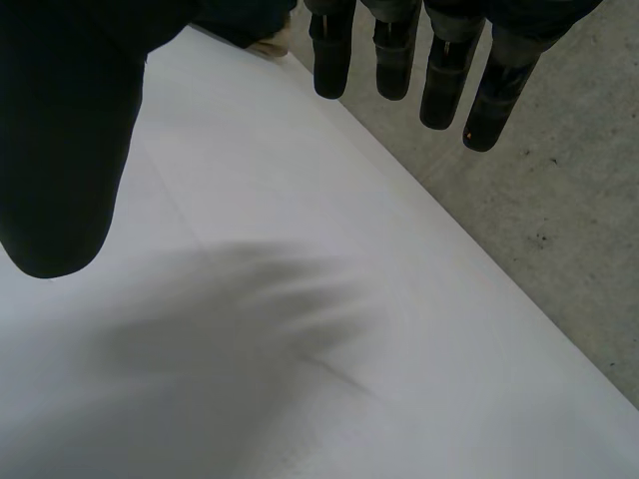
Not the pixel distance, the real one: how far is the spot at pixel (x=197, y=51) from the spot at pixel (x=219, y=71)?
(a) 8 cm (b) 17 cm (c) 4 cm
c
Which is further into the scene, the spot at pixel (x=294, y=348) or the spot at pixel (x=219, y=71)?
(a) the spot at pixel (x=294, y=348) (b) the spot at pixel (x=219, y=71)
b
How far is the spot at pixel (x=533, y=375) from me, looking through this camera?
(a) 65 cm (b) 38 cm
b
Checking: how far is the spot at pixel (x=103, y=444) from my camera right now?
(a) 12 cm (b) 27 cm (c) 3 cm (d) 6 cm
a
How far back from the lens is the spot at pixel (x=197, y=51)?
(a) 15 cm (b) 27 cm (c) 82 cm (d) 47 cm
d
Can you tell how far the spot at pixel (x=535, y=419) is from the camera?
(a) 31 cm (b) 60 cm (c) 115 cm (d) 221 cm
a
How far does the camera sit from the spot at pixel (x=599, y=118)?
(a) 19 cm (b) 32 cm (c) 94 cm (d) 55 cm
d
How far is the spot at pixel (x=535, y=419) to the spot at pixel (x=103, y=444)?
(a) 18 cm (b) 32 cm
b
